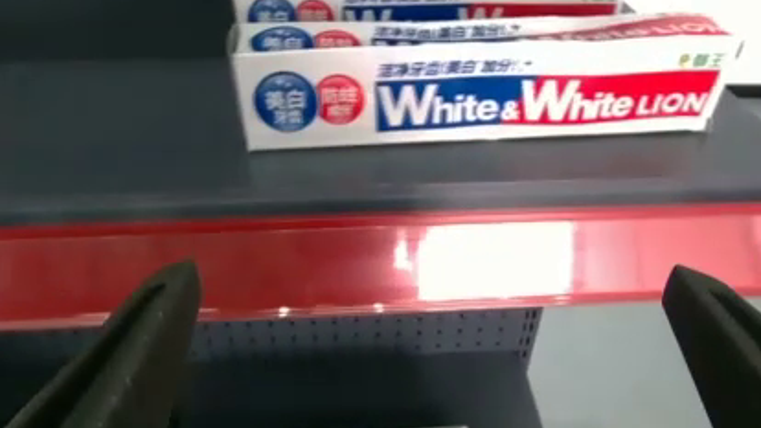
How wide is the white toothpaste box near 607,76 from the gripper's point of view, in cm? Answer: 5.0
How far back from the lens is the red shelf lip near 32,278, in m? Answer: 0.234
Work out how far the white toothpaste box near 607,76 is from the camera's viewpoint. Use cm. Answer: 25.9
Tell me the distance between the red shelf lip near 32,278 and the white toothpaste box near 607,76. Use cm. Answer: 25.2
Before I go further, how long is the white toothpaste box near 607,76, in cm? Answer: 21.3
